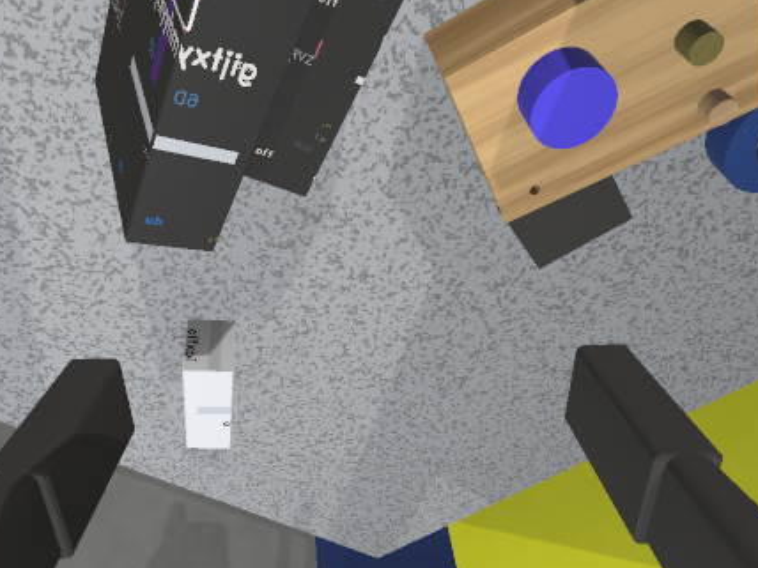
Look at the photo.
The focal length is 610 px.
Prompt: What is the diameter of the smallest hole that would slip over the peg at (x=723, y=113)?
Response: 1.1 cm

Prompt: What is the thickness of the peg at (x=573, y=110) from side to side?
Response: 3.1 cm

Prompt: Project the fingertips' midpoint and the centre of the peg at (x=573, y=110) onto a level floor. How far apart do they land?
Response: 9.6 cm

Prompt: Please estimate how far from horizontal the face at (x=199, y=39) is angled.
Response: 15°

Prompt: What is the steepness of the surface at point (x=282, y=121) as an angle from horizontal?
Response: 0°

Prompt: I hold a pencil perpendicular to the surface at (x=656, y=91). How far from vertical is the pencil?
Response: 0°

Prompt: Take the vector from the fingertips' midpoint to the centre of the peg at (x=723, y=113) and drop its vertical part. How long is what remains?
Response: 16.2 cm

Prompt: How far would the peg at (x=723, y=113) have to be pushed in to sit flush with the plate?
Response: 0.9 cm

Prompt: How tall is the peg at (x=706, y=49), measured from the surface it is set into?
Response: 1.1 cm

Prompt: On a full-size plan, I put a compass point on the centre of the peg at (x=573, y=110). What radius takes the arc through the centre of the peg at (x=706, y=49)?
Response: 4.9 cm

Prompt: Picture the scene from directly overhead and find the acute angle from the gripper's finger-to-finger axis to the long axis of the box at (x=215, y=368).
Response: 80°

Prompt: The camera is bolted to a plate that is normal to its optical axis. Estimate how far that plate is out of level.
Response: 43°

